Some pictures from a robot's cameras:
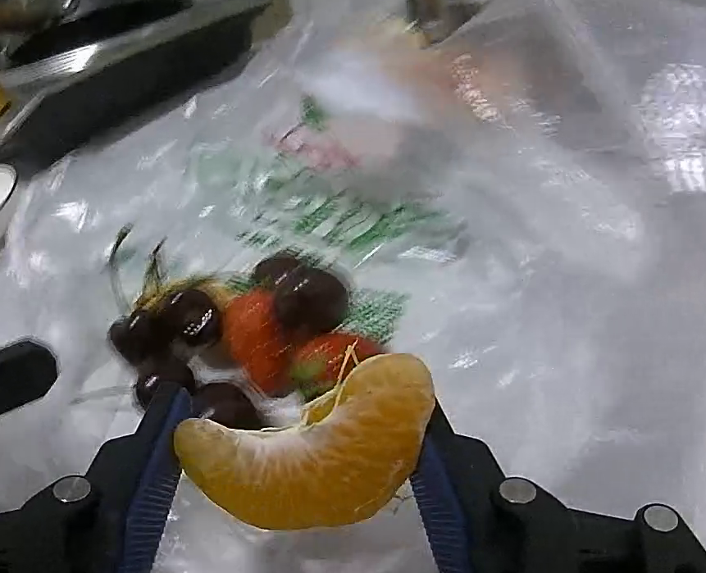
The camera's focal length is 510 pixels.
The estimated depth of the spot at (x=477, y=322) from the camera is 20.3 cm.
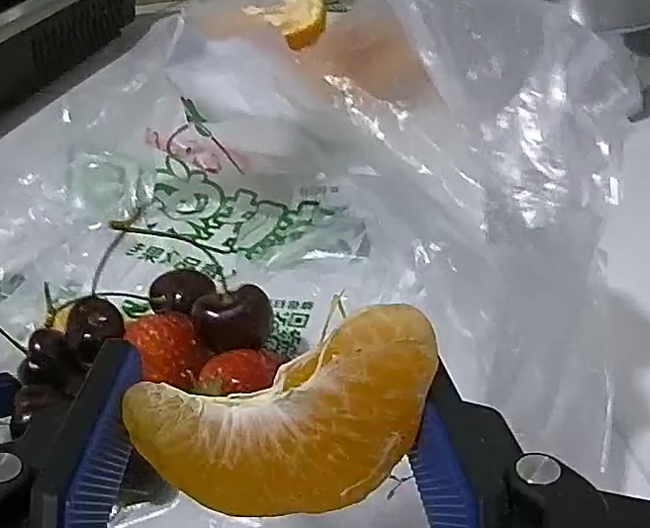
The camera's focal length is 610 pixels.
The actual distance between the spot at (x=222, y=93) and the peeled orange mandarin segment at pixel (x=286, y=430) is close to 20.4 cm.
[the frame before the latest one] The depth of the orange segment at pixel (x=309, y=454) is 9.8 cm.
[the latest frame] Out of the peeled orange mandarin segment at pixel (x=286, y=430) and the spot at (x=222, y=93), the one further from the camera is the spot at (x=222, y=93).
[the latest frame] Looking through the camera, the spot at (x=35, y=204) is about 30.4 cm away.
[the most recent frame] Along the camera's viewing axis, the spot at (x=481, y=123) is 12.5 cm out.
